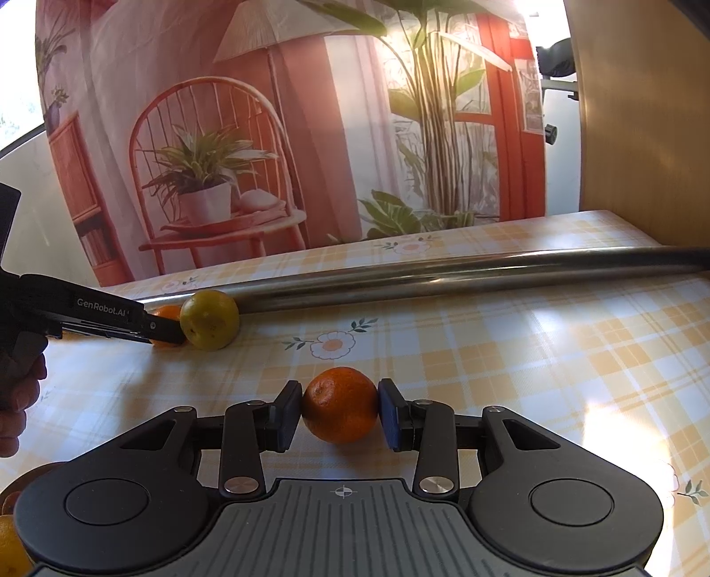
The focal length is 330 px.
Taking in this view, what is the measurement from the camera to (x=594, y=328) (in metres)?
0.180

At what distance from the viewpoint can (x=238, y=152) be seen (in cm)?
60.2

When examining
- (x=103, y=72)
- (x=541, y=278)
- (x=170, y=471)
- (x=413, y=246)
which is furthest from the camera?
(x=103, y=72)

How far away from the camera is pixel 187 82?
20.20 inches

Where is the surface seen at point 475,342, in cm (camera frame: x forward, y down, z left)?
(20.0, 2.1, -8.7)

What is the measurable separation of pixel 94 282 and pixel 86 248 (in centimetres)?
12.7

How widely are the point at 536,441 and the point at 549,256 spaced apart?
20.7 centimetres

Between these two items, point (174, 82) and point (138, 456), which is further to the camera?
point (174, 82)

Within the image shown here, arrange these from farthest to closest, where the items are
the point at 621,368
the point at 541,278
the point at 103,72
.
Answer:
the point at 103,72
the point at 541,278
the point at 621,368

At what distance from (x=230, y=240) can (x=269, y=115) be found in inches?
11.65

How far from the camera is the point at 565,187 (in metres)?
0.536

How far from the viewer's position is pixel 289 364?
221 mm

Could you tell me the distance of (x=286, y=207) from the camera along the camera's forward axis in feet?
2.182

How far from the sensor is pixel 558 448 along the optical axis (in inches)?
2.43

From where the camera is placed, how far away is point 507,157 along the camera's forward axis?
51.5 cm

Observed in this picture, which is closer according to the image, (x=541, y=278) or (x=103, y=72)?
(x=541, y=278)

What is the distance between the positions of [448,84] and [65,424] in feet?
2.313

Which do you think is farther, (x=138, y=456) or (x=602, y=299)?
(x=602, y=299)

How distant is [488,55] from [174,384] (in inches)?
26.39

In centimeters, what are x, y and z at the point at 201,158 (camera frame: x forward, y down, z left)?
(61.4, -32.5, 29.6)

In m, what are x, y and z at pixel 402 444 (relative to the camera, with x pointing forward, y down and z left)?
(0.095, 0.041, -0.019)

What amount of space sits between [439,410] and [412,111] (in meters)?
0.581

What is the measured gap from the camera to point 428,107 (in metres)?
0.500
